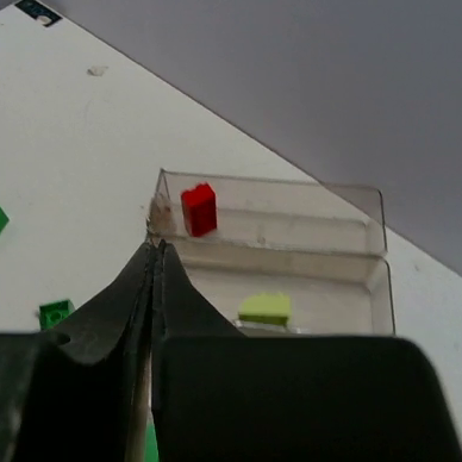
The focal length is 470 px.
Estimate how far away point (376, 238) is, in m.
0.478
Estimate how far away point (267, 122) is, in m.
0.561
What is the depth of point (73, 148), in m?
0.619
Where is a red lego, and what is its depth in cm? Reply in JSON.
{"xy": [199, 201], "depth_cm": 47.3}
